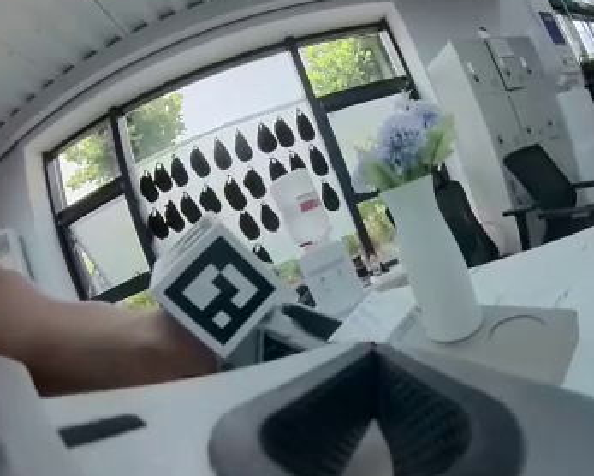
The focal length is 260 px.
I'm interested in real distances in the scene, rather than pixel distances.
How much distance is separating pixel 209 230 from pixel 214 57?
2479 millimetres

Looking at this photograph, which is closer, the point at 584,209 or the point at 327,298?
the point at 584,209

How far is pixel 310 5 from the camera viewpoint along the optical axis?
1703 mm

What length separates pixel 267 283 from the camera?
177 mm

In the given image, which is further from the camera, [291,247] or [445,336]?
[291,247]

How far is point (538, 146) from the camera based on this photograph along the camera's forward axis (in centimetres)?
106.5

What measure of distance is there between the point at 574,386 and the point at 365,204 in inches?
79.69

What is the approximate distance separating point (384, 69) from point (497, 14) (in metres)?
1.47

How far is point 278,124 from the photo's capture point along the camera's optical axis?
2.12 meters

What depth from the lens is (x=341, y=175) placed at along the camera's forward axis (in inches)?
82.37

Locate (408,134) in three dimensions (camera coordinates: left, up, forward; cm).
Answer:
(-11.8, 11.6, 25.3)

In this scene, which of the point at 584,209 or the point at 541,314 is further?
the point at 584,209

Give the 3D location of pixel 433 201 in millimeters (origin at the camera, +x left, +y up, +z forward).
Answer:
(-177, 48, 303)

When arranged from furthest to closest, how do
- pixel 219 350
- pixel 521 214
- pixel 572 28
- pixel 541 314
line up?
pixel 572 28
pixel 521 214
pixel 541 314
pixel 219 350

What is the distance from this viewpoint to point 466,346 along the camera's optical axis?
0.940 feet

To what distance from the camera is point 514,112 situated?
1.26m

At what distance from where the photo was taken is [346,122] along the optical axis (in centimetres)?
209.0

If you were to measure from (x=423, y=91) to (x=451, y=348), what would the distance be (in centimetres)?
226.2

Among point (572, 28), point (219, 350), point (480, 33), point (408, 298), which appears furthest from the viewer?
point (572, 28)

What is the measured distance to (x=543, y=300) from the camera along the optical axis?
312 millimetres

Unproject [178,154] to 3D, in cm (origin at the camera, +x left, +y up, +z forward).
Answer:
(102.7, 67.8, 218.3)

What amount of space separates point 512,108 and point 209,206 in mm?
2467

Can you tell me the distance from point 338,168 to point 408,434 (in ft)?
7.00
